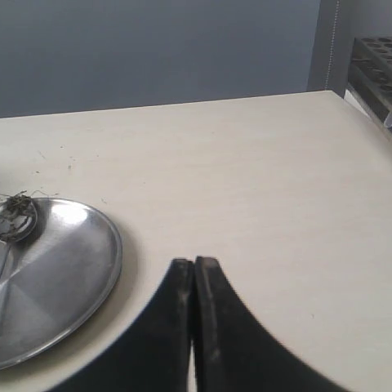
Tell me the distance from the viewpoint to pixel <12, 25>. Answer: Pixel <12, 25> has a depth from the camera of 0.85 m.
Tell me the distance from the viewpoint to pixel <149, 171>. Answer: Pixel <149, 171> has a depth from the camera of 0.51 m.
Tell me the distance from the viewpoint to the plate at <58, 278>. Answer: The plate at <58, 278> has a depth from the camera of 0.36 m.
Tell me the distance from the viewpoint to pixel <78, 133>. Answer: Pixel <78, 133> has a depth from the camera of 0.60 m.
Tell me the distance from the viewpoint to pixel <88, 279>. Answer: Pixel <88, 279> has a depth from the camera of 0.36 m.
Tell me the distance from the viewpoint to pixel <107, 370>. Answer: Pixel <107, 370> has a depth from the camera of 0.07 m.
